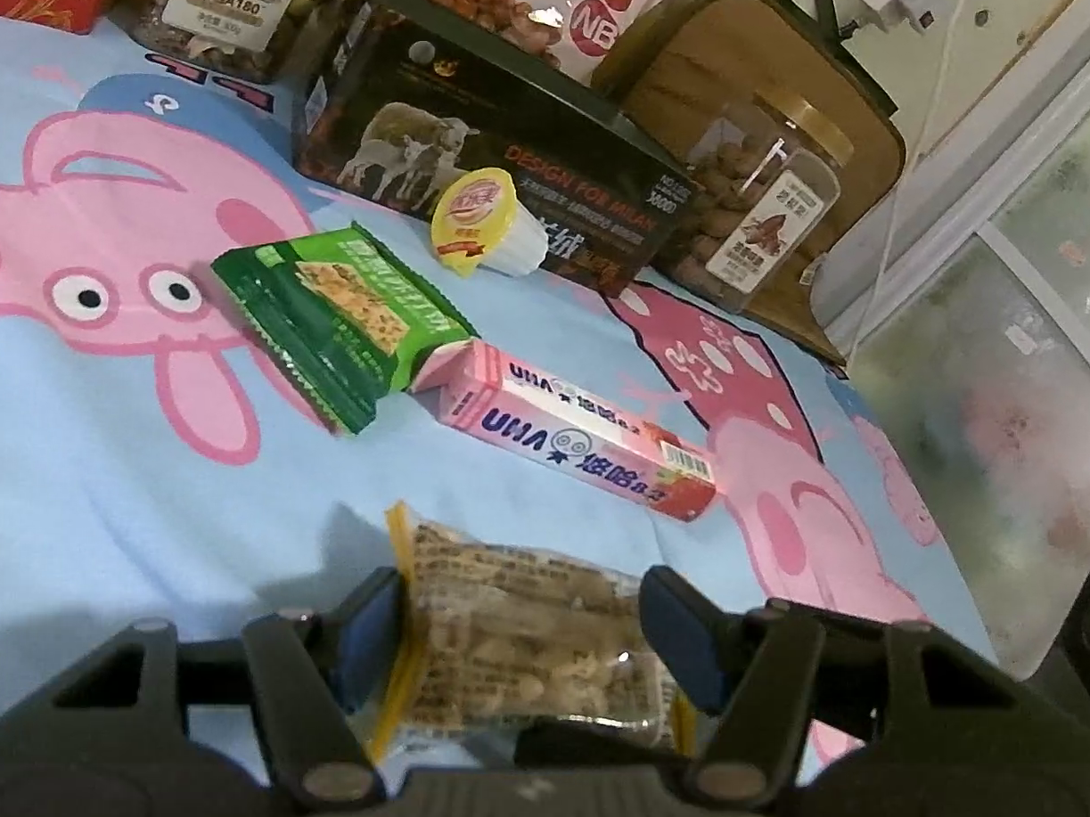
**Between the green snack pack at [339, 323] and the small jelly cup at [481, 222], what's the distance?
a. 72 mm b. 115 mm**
b.

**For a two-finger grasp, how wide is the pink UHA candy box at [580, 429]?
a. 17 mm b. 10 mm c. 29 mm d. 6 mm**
c.

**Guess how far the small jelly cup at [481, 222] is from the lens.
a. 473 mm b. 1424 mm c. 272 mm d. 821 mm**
c.

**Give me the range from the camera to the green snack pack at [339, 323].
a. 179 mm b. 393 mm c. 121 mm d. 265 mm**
a.

